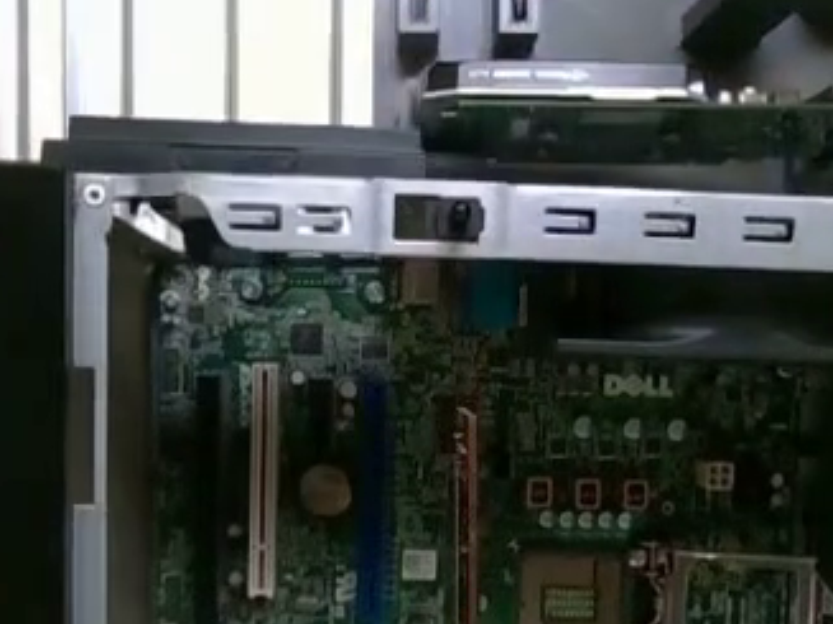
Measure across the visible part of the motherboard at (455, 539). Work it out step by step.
Real size ≈ 24.9 cm
Edges: (155, 534), (805, 546)
Size in the image = √((805 - 155)² + (546 - 534)²) = 650 px
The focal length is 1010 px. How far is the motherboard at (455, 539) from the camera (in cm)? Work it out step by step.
Distance from the camera = focal length × real size / size in the image = 1010 × 24.9 / 650 = 38.7 cm
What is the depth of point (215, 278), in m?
0.376
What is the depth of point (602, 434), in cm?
38.3
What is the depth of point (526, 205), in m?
0.220
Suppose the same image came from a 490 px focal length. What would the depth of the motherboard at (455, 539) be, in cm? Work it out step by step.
Distance from the camera = focal length × real size / size in the image = 490 × 24.9 / 650 = 18.8 cm
